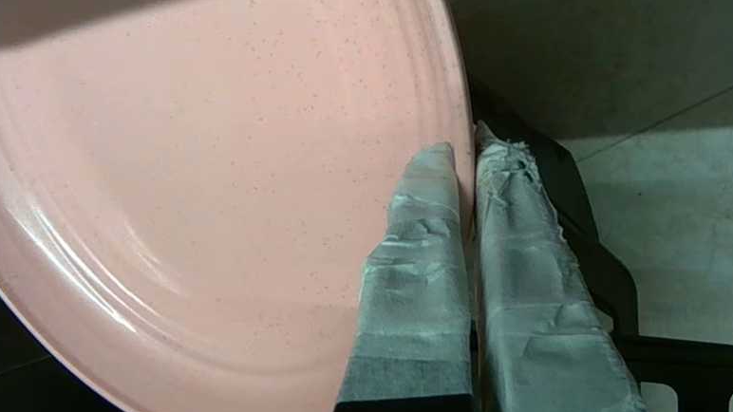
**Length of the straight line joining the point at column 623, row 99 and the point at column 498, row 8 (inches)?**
About 6.2 inches apart.

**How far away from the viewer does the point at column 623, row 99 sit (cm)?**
58.5 centimeters from the camera.

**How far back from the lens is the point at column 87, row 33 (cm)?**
About 19.7 centimeters from the camera.

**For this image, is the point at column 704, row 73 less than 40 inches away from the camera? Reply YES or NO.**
YES

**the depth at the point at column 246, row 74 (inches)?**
Close to 6.9 inches.

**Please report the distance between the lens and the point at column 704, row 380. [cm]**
Estimated at 21.0 centimeters.

